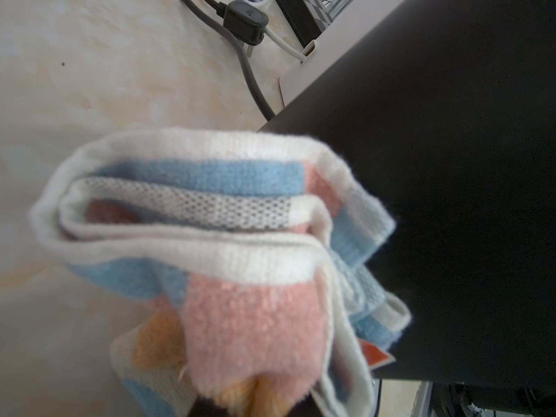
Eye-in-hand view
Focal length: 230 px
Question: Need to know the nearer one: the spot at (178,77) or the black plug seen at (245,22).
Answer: The spot at (178,77)

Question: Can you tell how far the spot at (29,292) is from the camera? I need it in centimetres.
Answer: Approximately 8.6 cm

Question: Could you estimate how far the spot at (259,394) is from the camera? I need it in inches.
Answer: Approximately 2.2 in

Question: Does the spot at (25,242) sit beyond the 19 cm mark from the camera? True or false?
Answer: False

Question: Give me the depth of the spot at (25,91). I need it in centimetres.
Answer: Approximately 10.5 cm

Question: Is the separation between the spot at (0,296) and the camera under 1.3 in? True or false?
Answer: False

